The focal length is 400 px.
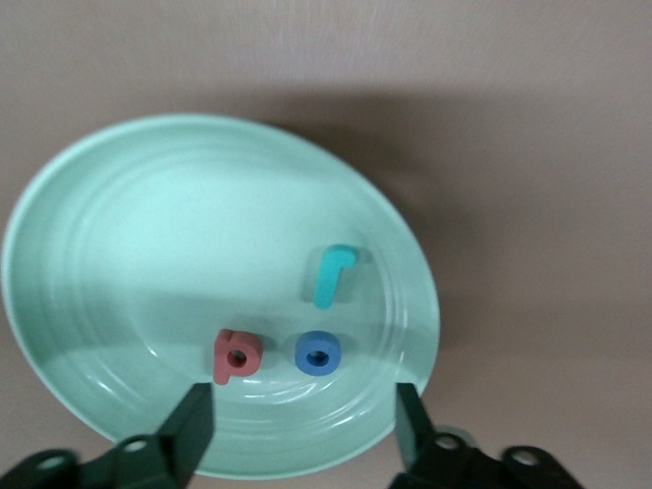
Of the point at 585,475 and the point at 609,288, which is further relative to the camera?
the point at 585,475

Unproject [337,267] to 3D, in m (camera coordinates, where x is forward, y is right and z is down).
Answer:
(0.186, 0.004, 0.009)

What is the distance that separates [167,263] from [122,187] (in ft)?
0.14

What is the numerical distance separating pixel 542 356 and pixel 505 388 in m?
0.03

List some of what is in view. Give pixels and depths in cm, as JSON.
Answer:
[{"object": "green plate", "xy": [122, 224], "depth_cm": 18.3}]

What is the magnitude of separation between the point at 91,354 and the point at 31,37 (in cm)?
14.9

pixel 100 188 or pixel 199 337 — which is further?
pixel 199 337

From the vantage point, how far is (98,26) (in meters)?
0.16

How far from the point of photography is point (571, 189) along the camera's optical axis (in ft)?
0.58

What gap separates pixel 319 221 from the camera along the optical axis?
0.18 metres

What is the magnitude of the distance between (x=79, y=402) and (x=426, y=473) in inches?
7.65

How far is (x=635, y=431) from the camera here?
0.769ft

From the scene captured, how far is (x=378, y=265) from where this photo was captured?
0.18 meters

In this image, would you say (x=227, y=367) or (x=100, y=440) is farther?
(x=100, y=440)

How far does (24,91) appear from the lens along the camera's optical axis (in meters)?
0.17

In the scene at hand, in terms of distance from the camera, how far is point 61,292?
0.19 m

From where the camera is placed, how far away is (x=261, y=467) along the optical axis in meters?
0.23

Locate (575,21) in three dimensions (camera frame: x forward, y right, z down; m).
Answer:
(0.151, 0.095, -0.088)
